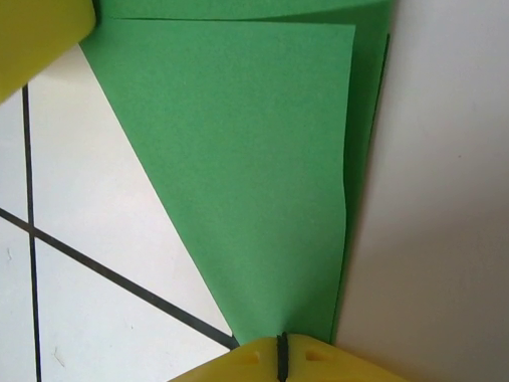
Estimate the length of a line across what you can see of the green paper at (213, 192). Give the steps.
Physical size ≈ 6.5 cm
Endpoints: (211, 292), (219, 22)
Size in pixels = √((219 − 211)² + (292 − 22)²) = 270 px
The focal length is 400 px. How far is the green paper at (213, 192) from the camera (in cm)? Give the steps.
Distance = focal length × physical size / size in pixels = 400 × 6.5 / 270 = 9.6 cm
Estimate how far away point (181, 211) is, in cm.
10.4
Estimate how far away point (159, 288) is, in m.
0.117
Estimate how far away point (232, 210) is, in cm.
9.4
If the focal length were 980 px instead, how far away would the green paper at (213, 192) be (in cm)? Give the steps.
Distance = focal length × physical size / size in pixels = 980 × 6.5 / 270 = 23.6 cm
